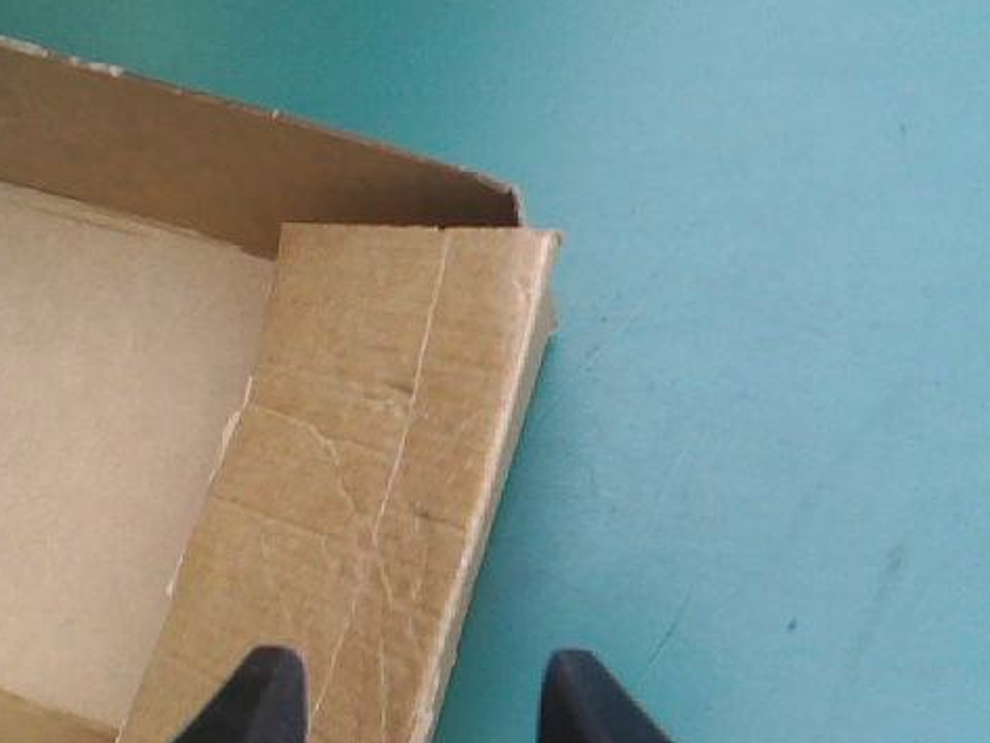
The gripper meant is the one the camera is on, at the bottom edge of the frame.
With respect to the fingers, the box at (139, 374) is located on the left.
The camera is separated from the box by 36.3 centimeters.
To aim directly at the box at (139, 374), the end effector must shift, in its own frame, down.
